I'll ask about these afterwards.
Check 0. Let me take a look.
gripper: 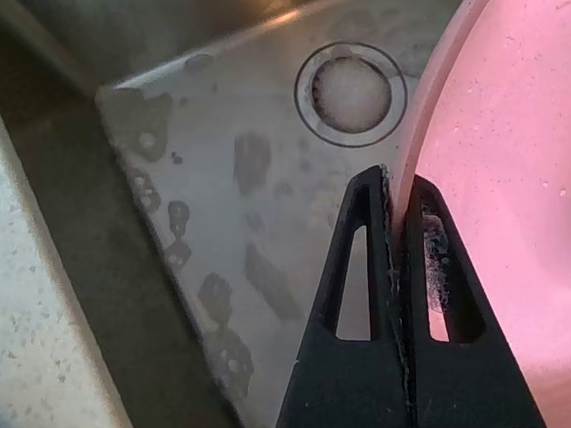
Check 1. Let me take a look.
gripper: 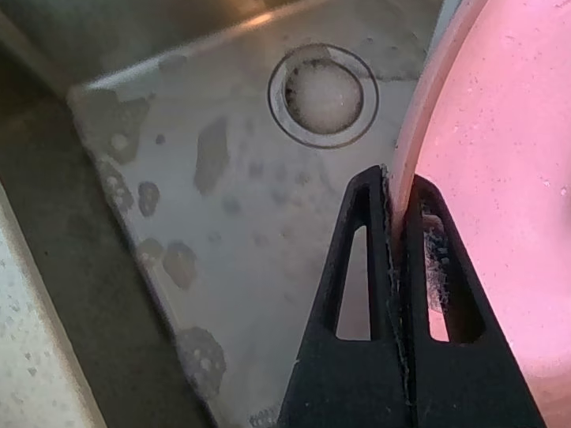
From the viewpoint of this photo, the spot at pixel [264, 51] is 55 centimeters away.
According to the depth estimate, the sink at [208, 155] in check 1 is 53 centimeters from the camera.
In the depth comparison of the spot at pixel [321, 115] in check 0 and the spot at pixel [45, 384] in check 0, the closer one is the spot at pixel [45, 384] in check 0.
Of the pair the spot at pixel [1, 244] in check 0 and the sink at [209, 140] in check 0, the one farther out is the sink at [209, 140] in check 0.
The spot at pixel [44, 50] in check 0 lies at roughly 44 centimeters from the camera.
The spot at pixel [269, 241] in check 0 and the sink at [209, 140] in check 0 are 12 centimeters apart.
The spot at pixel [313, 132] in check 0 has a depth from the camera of 53 centimeters.
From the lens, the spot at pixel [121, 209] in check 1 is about 51 centimeters away.
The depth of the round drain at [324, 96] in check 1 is 55 centimeters.
